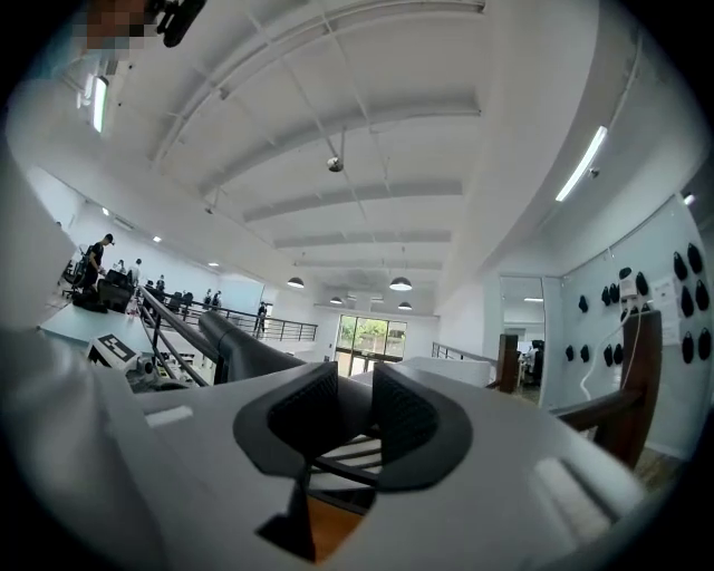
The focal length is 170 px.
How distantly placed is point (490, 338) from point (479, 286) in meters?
0.964

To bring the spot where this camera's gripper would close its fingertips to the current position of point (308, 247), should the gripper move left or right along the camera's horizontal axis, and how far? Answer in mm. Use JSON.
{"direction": "left", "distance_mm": 1469}

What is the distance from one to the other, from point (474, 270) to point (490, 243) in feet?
2.172

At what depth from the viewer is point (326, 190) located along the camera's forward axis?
321.0cm

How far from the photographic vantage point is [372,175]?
272.5 cm

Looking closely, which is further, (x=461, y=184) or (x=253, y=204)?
(x=253, y=204)

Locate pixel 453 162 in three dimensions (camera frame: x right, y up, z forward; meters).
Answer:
(1.591, 1.888, 2.110)

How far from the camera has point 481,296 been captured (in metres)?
2.551

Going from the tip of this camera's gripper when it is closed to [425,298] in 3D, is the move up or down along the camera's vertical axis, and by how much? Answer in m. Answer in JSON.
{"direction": "down", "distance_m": 0.691}

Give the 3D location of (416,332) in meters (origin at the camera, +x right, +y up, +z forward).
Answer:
(2.620, -2.150, 6.545)

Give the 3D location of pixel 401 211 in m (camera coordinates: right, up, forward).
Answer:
(1.056, 1.543, 3.489)

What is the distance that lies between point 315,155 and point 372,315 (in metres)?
5.864

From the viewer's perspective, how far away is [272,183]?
3.074 m

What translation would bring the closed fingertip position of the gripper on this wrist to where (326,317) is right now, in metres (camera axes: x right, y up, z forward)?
(-1.167, -1.527, 7.055)

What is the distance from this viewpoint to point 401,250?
189.76 inches

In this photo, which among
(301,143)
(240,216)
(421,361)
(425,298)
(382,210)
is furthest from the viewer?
(425,298)

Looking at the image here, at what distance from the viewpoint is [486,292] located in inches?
96.22

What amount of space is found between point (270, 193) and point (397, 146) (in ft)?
9.425

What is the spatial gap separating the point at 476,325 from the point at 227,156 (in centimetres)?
558.6

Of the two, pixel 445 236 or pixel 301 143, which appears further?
pixel 445 236

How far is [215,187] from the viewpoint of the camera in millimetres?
3005

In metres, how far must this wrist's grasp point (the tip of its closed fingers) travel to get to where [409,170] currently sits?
3.207

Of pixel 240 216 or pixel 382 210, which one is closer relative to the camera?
pixel 382 210

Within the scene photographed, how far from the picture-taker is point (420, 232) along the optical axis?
4.088 metres

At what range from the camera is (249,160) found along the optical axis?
7.936 ft

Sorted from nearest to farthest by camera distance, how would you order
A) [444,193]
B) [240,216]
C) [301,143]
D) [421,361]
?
[421,361], [301,143], [444,193], [240,216]

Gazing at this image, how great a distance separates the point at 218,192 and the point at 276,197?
147.1 centimetres
